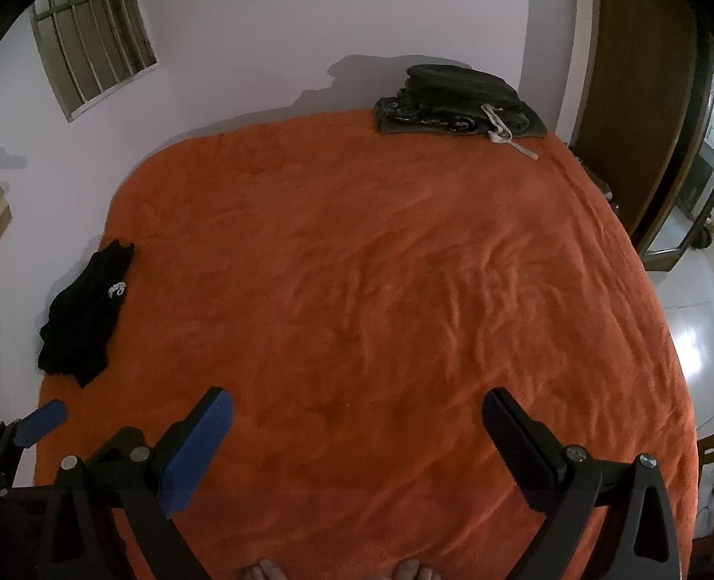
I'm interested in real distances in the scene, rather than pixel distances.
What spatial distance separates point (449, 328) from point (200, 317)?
0.42m

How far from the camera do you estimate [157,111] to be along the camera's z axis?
33.63 inches

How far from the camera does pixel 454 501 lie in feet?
0.92

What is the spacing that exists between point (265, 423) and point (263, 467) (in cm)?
6.4

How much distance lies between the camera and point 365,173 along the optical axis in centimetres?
66.1

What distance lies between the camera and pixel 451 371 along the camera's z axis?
0.38 m

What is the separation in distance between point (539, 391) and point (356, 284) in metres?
0.33

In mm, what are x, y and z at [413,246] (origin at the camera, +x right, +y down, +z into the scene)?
(100, -78, 518)

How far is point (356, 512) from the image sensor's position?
288 mm

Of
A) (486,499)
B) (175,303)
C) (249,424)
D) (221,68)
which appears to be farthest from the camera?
(221,68)

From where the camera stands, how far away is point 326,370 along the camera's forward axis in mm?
406

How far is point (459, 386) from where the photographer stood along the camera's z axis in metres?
0.37

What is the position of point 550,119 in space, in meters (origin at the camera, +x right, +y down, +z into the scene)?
(0.875, -0.788, 0.969)

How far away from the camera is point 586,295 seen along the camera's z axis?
0.41m

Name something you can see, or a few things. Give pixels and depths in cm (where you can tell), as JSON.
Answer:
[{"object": "orange bed", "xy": [383, 291], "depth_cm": 46.9}, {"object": "wooden door", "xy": [638, 98]}, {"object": "crumpled black garment", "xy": [84, 314]}, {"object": "barred window", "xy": [93, 55]}]

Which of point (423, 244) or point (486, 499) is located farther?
point (423, 244)

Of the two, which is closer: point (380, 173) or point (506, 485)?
point (506, 485)

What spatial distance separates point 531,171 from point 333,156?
0.51 m
